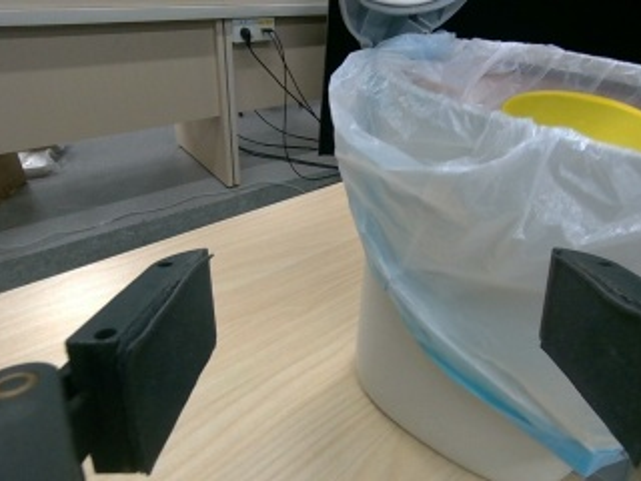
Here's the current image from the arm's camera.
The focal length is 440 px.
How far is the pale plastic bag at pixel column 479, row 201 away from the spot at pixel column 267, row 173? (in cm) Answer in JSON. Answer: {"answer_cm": 186.2}
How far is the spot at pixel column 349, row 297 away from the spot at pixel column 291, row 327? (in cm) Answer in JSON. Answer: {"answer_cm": 6.9}
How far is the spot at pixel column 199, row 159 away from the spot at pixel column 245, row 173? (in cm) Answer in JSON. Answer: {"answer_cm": 22.2}
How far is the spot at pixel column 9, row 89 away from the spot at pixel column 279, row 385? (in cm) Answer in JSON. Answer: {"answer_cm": 134.5}
